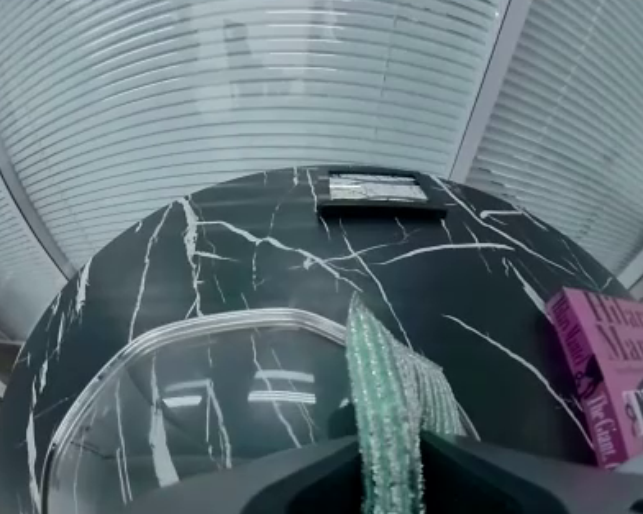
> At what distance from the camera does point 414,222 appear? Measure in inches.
10.9 in.
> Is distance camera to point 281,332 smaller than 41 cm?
Yes.
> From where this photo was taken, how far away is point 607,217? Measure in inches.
16.4 in.
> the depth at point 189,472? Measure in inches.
4.2 in.
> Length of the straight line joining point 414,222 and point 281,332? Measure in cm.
19.6 cm.
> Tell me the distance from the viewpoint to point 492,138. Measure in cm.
38.6 cm.
